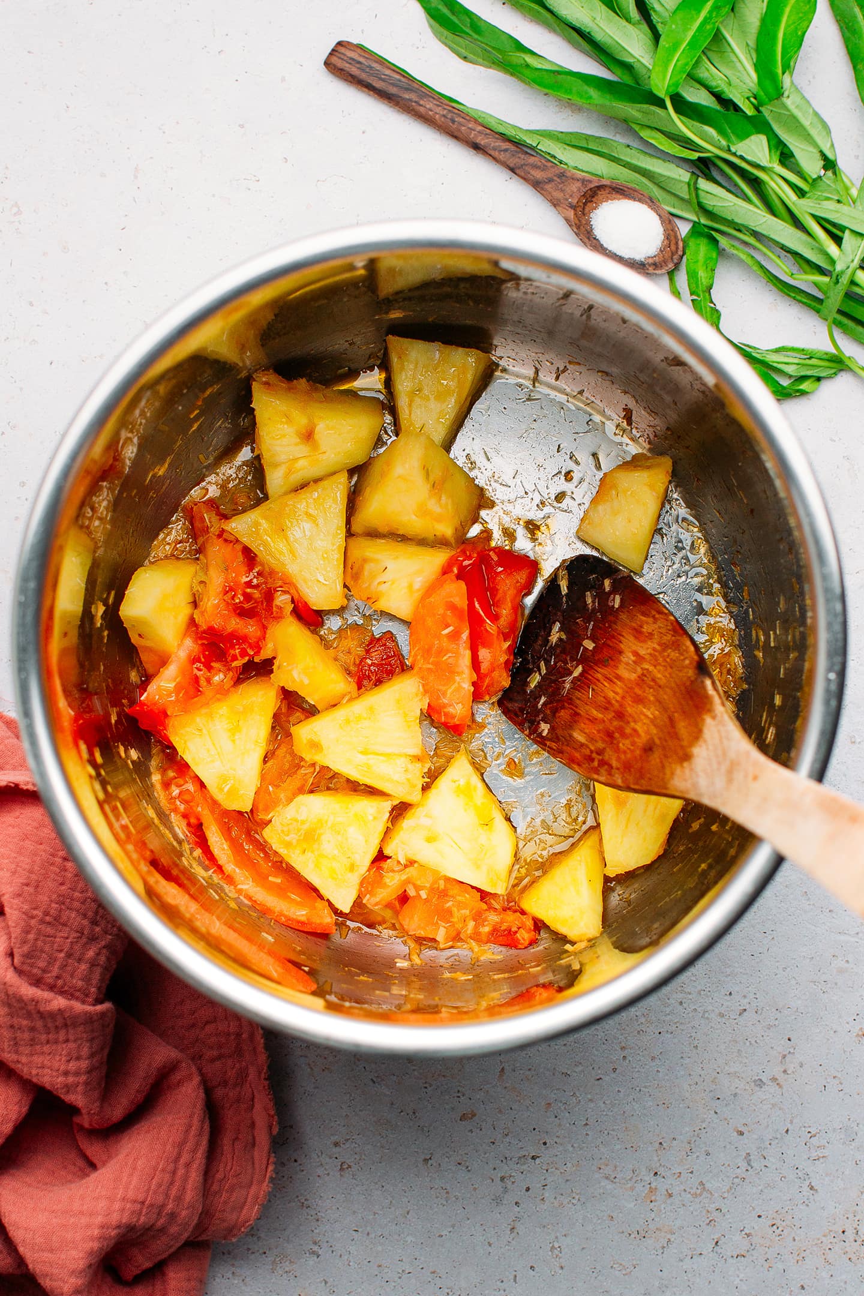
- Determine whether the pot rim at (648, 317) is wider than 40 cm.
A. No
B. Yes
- A. No
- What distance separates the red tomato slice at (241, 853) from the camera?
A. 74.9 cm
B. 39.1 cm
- B. 39.1 cm
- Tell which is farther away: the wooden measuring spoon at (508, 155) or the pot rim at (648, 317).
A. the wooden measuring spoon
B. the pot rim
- A. the wooden measuring spoon
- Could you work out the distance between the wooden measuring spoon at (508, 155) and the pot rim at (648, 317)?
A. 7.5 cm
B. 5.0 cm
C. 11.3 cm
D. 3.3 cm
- C. 11.3 cm
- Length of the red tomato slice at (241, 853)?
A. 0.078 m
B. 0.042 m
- A. 0.078 m
